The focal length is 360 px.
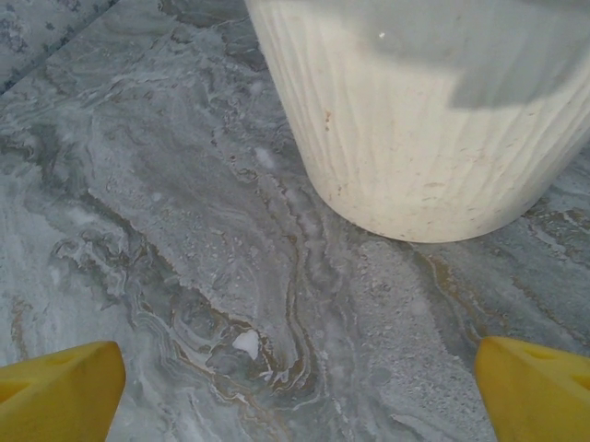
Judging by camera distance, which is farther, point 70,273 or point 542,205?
point 70,273

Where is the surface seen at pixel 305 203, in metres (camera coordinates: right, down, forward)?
(0.008, -0.016, 0.321)

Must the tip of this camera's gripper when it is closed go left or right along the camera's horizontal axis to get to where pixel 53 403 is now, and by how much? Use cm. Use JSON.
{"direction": "left", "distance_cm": 4.8}

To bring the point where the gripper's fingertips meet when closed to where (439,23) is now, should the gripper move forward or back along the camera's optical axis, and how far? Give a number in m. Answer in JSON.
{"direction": "forward", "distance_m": 0.020}

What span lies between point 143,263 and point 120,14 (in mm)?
477

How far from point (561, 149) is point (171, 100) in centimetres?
39.6

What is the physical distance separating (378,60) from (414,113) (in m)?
0.032

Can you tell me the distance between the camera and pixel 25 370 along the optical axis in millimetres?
74

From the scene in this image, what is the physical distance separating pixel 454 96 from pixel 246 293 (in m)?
0.206

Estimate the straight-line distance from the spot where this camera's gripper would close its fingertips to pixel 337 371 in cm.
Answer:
16.7

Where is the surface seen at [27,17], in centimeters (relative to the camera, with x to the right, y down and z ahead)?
(-41.3, -31.4, 54.9)

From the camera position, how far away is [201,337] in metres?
0.274

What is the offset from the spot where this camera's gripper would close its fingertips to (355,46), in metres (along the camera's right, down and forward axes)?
(0.022, -0.103, 0.044)

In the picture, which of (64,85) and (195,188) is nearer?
(195,188)

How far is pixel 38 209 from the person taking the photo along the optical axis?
0.378 meters

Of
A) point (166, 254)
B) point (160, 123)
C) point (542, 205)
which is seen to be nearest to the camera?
point (542, 205)

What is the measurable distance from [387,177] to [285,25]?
100mm

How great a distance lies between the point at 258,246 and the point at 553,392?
0.253 metres

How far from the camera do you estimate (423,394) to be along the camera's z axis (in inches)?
8.99

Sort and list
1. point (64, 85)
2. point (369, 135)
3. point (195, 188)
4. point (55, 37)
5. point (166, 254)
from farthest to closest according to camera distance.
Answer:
point (55, 37) → point (64, 85) → point (195, 188) → point (166, 254) → point (369, 135)

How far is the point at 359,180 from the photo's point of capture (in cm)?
23.0

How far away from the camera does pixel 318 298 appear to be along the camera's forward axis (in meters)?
0.274

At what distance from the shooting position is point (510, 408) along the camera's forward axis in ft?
0.263

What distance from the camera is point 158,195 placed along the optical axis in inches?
14.08

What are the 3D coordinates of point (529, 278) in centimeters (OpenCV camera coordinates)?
(16.6, 4.1, 25.3)

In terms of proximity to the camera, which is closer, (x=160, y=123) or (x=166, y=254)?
(x=166, y=254)

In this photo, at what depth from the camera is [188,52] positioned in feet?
1.579
